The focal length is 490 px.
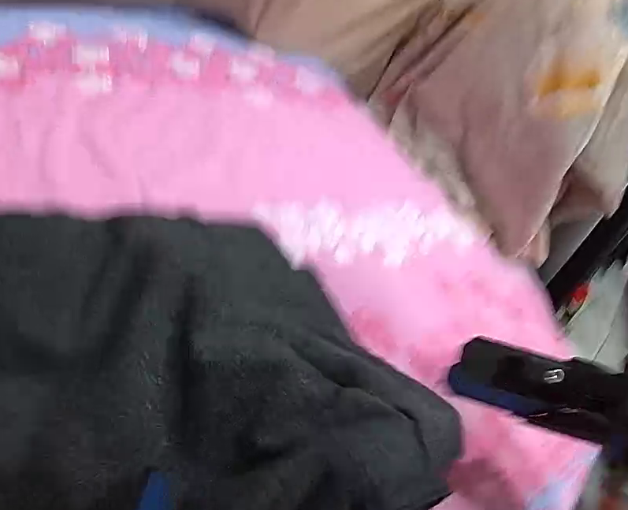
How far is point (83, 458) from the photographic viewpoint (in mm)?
138

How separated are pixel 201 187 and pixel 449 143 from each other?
46.1 centimetres

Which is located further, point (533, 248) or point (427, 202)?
point (533, 248)

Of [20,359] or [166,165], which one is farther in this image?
[166,165]

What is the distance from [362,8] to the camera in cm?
59.6

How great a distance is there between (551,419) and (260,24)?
0.554 meters

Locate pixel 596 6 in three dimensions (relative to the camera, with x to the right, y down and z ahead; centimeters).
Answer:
(36.1, -33.7, 48.9)

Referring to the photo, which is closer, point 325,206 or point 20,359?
point 20,359

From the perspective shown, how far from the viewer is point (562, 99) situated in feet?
1.777

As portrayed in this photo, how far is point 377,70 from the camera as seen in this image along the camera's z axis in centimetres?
71.9

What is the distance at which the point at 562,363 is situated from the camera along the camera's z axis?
0.580 feet

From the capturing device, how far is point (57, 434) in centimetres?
14.0

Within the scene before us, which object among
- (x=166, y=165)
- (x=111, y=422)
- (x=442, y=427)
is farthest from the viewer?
(x=166, y=165)

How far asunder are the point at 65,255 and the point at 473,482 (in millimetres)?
248

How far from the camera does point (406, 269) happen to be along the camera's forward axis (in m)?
0.396

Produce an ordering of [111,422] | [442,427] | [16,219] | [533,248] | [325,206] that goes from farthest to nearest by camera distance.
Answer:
[533,248] > [325,206] > [442,427] > [16,219] > [111,422]

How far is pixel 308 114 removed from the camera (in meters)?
0.537

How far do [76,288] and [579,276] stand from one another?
2.541 feet

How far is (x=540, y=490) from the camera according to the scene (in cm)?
28.3

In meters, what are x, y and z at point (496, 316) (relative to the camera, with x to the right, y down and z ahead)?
(0.172, 0.052, 0.436)

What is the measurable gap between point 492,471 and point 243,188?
256mm

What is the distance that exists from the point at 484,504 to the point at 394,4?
1.993 ft

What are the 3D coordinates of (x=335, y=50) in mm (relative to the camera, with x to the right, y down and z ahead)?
(36, -293, 651)
